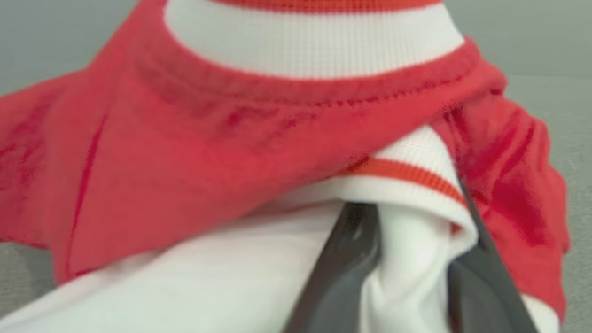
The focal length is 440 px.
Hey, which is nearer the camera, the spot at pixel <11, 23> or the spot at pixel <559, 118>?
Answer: Going with the spot at pixel <559, 118>.
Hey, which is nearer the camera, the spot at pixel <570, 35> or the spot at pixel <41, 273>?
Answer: Going with the spot at pixel <41, 273>.
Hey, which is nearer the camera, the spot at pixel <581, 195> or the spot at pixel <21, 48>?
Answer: Going with the spot at pixel <581, 195>.
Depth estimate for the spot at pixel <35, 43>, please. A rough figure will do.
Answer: 61 centimeters, roughly.
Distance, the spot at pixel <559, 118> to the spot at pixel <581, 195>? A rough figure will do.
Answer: Looks like 9 centimeters.
